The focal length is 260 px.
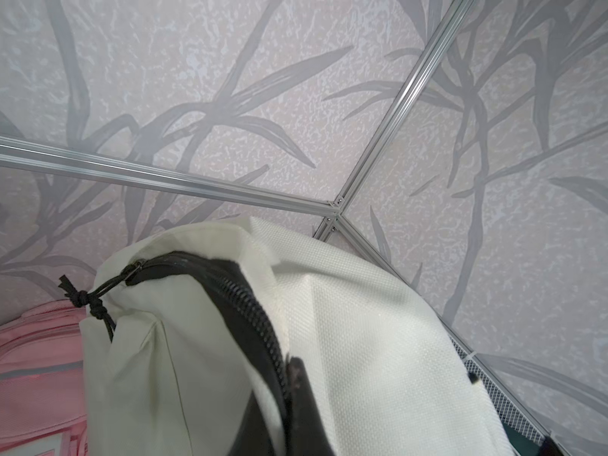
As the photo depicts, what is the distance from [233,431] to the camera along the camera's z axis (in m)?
0.114

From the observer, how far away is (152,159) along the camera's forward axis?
434 mm

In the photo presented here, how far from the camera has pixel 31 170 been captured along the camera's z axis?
31.7 centimetres

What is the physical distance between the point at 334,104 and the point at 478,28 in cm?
32.1

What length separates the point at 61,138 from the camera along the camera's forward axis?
348mm

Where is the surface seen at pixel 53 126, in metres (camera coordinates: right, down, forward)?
(-0.361, -0.137, 0.337)

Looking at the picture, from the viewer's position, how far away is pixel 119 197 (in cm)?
44.1

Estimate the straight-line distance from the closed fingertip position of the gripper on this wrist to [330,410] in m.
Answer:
0.041

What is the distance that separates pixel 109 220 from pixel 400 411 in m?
0.538

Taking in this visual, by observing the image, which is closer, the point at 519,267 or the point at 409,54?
the point at 519,267

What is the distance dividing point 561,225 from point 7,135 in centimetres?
84.5

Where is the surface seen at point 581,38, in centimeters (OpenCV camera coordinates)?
(45.1, -29.0, 45.6)

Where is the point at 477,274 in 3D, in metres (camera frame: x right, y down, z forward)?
(0.342, 0.087, 0.539)

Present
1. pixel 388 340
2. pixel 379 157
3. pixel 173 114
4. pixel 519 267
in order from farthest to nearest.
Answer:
pixel 379 157
pixel 519 267
pixel 173 114
pixel 388 340

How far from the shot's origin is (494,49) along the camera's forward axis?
538mm

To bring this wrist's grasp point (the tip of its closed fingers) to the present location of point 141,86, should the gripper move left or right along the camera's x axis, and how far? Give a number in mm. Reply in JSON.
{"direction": "left", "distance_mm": 240}

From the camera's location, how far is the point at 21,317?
1.435ft

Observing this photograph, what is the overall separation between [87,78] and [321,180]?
1.657 ft

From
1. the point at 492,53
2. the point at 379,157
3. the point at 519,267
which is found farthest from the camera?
the point at 379,157

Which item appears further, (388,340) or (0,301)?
(0,301)

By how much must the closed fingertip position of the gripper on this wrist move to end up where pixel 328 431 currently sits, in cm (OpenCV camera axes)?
(1.8, 3.4, 1.9)

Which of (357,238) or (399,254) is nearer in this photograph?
(399,254)

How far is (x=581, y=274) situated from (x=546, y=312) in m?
0.077

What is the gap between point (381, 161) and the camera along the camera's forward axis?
2.296 ft

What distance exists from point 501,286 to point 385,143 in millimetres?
388

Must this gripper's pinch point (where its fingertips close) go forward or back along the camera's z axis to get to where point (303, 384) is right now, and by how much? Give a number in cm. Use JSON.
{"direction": "back", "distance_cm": 1.7}

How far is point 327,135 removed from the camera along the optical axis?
1.993 feet
